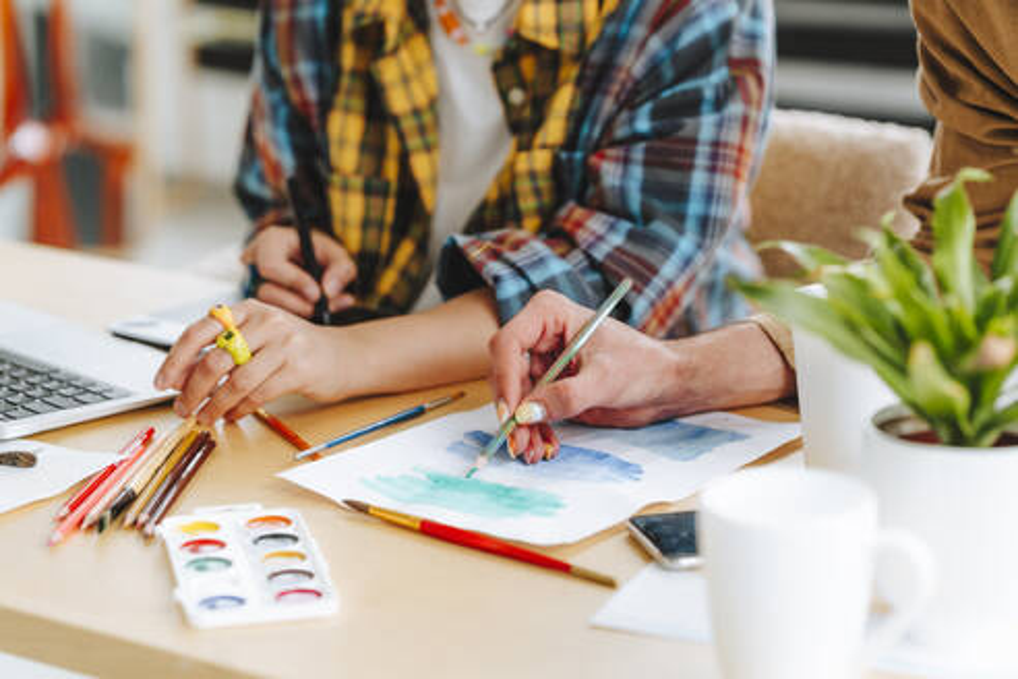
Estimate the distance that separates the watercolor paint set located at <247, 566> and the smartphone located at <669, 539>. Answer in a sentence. They're about 0.26 m apart.
